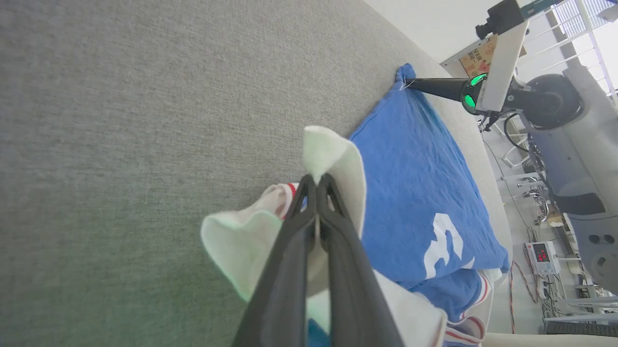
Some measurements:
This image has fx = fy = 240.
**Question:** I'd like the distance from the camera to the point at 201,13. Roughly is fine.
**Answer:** roughly 14 centimeters

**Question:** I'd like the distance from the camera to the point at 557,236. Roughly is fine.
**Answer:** roughly 271 centimeters

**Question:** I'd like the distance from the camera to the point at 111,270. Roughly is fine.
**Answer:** roughly 9 centimeters

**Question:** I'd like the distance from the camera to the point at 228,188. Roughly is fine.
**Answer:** roughly 13 centimeters

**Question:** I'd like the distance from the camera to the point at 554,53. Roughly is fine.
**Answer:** roughly 244 centimeters

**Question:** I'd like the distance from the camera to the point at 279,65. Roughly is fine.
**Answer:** roughly 17 centimeters

